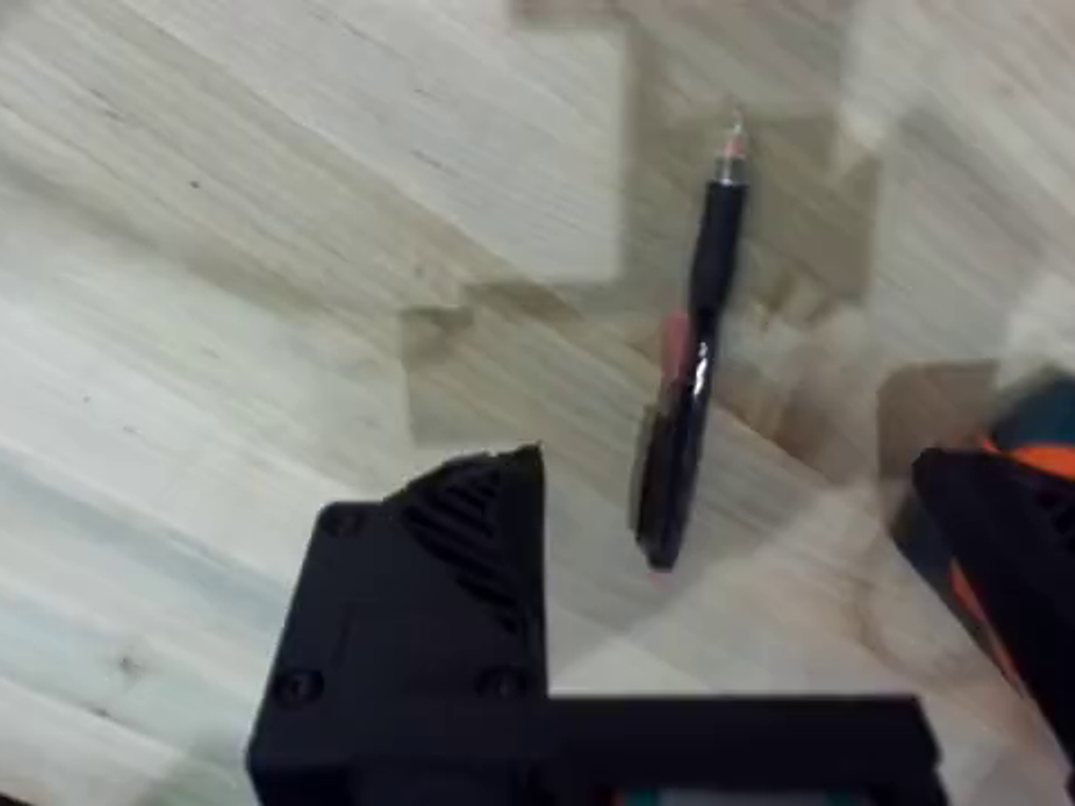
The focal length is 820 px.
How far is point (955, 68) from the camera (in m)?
0.219
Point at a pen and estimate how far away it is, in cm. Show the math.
Location: (690, 336)
Endpoints: (650, 566), (733, 123)
Size in the image = sqrt((733 - 650)^2 + (566 - 123)^2) = 451 px
Actual size: about 14.0 cm
Depth = focal length * actual size / size in the image = 820 * 14.0 / 451 = 25.5 cm
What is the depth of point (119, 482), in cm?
26.1
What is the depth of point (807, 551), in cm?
28.3
